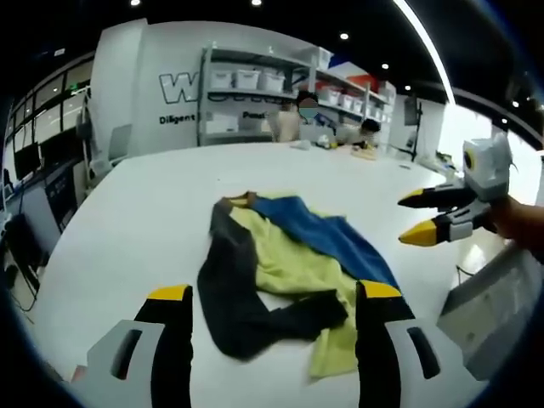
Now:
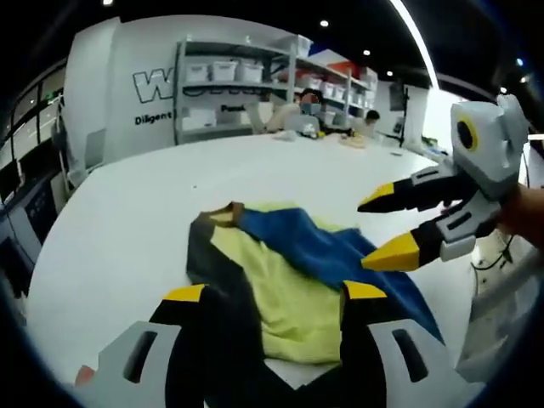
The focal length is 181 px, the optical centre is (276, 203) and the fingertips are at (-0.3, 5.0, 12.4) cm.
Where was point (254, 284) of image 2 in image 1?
[257, 242]
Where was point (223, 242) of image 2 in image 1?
[239, 216]
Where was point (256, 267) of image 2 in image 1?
[260, 232]
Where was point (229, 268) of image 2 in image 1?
[240, 232]
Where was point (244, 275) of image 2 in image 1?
[251, 235]
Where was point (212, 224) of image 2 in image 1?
[231, 205]
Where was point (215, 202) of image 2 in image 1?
[234, 191]
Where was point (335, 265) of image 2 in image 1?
[319, 236]
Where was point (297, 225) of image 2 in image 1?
[294, 209]
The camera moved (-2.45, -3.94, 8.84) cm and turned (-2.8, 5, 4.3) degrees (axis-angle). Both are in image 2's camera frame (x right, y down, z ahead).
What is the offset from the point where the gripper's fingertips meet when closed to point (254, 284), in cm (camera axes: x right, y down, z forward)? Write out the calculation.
In image 1: (257, 242)
Lens distortion: too large to triangulate
Depth by eye: about 18.3 cm
Right of the camera: about -2.4 cm
Down from the camera: about 8.8 cm
Offset = (right, down, depth) - fingertips = (-2.4, 8.8, 18.3) - (-0.3, 5.0, 12.4) = (-2.1, 3.8, 5.9) cm
If I closed now, would that point be between the fingertips? no
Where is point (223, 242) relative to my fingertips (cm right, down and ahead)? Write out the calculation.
In image 1: (239, 216)
Lens distortion: too large to triangulate
Depth by eye: about 24.4 cm
Right of the camera: about -7.4 cm
Down from the camera: about 5.5 cm
Offset = (right, down, depth) - fingertips = (-7.4, 5.5, 24.4) - (-0.3, 5.0, 12.4) = (-7.1, 0.5, 12.0) cm
If I closed now, would that point be between the fingertips? no
